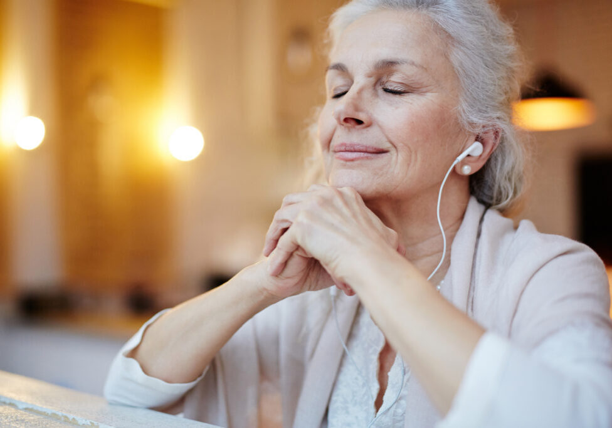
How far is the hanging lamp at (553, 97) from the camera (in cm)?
203.1
